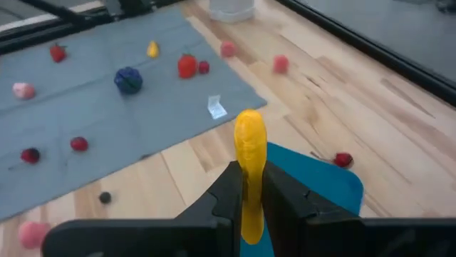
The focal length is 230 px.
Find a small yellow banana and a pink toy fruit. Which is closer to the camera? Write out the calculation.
Small yellow banana: pixel (251, 138), depth: about 9.9 cm
Pink toy fruit: pixel (281, 60), depth: about 44.3 cm
Depths: 9.9 < 44.3
Closer to the camera: small yellow banana
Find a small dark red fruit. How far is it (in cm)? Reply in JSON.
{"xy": [30, 153], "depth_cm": 35.1}
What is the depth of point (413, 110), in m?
0.376
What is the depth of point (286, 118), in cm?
38.4
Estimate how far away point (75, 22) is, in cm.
59.7
